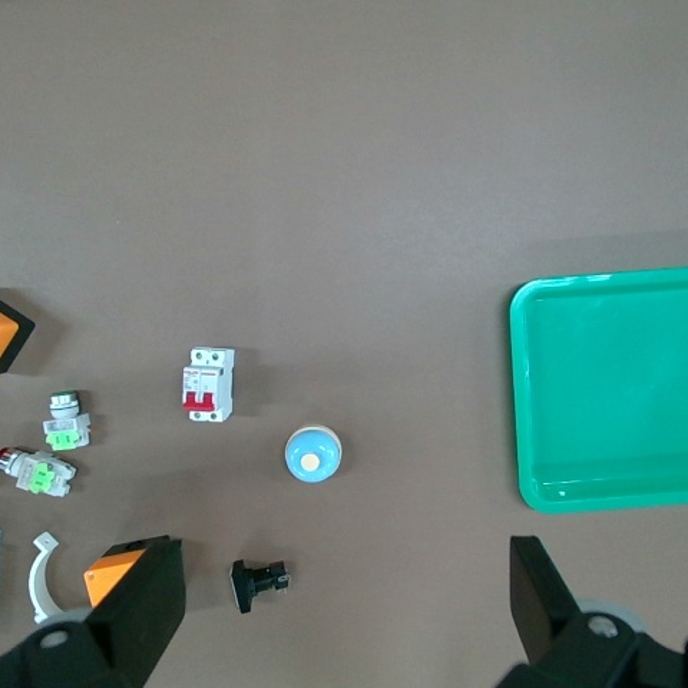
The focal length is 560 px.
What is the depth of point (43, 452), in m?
0.637
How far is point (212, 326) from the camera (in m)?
0.629
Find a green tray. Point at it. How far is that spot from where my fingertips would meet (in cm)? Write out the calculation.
Where the fingertips would meet: at (346, 548), depth ≈ 16.4 cm
Green tray: at (660, 389), depth ≈ 63.6 cm
Ahead = object depth - fingertip depth = 63.6 - 16.4 = 47.2 cm
Right of the fingertips ≈ 33.0 cm
Down from the fingertips ≈ -1.0 cm
Distance = √(ahead² + right² + down²) = √(47.2² + 33.0² + (-1.0)²) = 57.6 cm
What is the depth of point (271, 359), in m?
0.633
